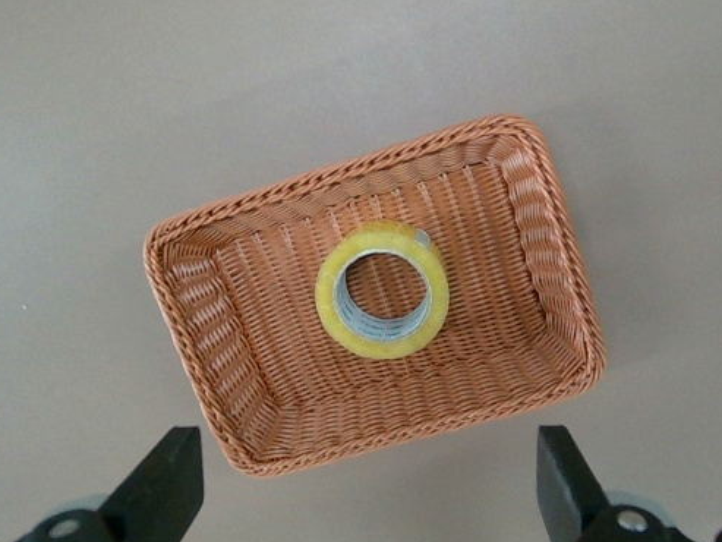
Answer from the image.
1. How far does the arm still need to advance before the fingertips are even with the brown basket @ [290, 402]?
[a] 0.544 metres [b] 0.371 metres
b
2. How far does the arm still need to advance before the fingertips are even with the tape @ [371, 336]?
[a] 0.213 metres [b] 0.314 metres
b
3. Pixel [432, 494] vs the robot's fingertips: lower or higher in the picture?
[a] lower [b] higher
a
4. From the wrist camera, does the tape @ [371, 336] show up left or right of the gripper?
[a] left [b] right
a
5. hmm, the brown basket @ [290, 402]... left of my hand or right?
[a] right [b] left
b
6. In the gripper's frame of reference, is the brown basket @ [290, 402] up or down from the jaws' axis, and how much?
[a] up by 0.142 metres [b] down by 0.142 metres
b
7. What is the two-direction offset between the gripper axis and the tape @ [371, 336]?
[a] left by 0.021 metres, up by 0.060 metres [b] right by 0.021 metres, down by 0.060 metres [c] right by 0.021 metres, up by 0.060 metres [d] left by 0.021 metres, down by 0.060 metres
d
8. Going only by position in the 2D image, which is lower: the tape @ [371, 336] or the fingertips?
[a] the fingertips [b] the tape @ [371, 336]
a
